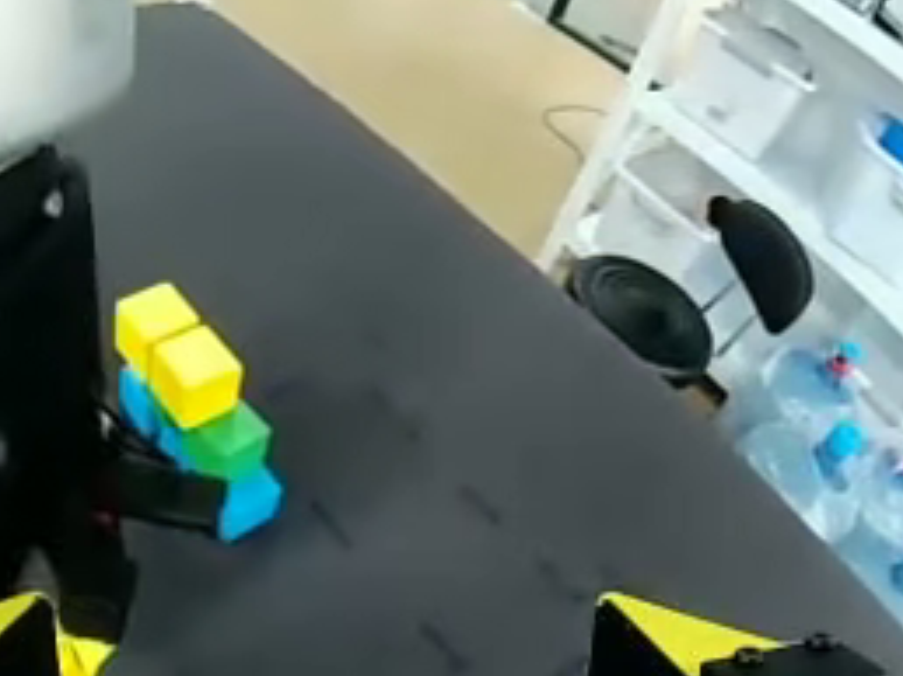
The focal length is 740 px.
**Question:** Does the yellow cube @ column 194, row 369 have a width smaller than 6.4 centimetres?
A) No
B) Yes
**Answer:** B

**Question:** left or right: which way must the yellow cube @ column 194, row 369 shift to be centred horizontally in the frame?
A) right
B) left
**Answer:** A

